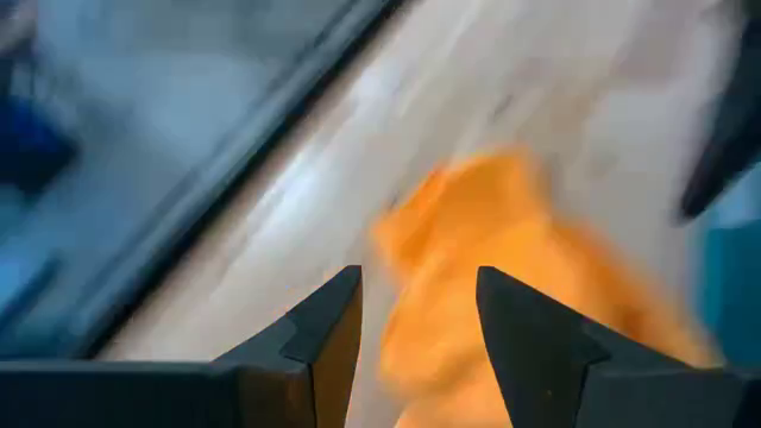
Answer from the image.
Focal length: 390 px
Compared with the fingertips, the cloth near (473, 221) sits off to the side by 1.9 in right.
Along the tool axis, the cloth near (473, 221) sits beyond the tool tip by 5.3 in.
